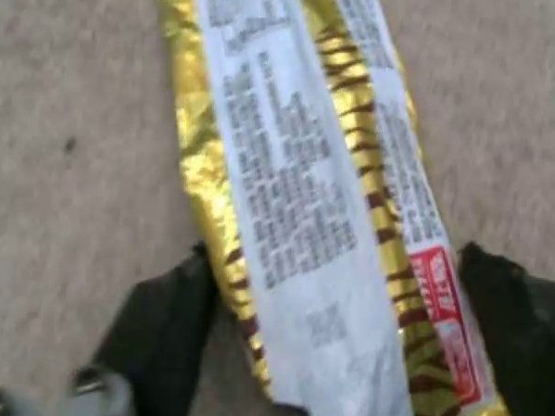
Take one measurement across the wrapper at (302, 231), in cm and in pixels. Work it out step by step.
Real size ≈ 6.0 cm
Endpoints: (211, 261), (430, 190)
Apparent size = √((430 − 211)² + (261 − 190)²) = 230 px
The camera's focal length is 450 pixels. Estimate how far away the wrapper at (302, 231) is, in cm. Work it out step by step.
Depth = focal length × real size ÷ apparent size = 450 × 6.0 ÷ 230 = 11.7 cm
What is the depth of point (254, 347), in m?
0.106
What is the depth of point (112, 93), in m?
0.131
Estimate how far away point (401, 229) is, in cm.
11.5
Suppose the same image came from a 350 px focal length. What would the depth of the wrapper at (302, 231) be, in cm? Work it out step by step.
Depth = focal length × real size ÷ apparent size = 350 × 6.0 ÷ 230 = 9.1 cm
